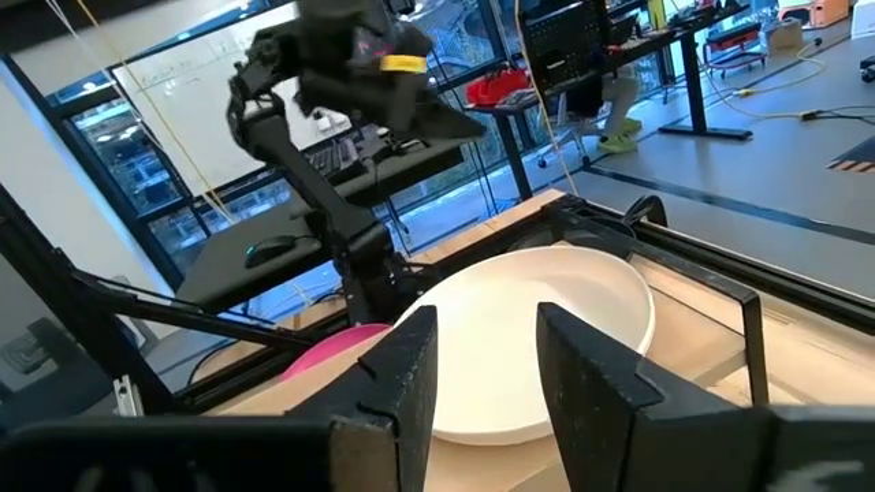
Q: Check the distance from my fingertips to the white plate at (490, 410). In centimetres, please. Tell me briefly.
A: About 16.5 cm.
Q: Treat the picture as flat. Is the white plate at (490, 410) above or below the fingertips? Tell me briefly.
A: In the picture, the white plate at (490, 410) is below the fingertips.
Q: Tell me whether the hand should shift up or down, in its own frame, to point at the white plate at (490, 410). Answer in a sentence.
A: It's down.
